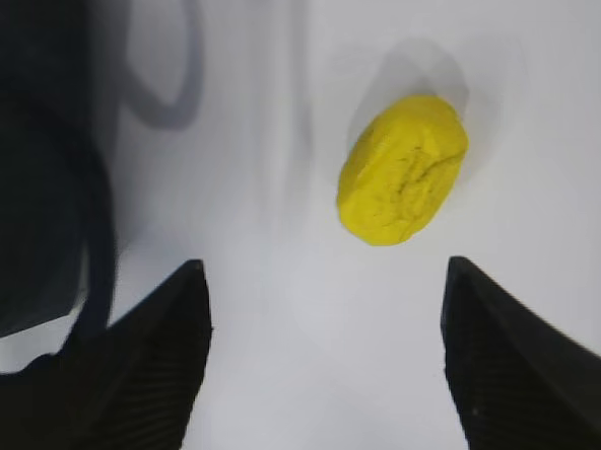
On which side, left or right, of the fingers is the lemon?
Right
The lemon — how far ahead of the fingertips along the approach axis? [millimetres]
Roughly 100 millimetres
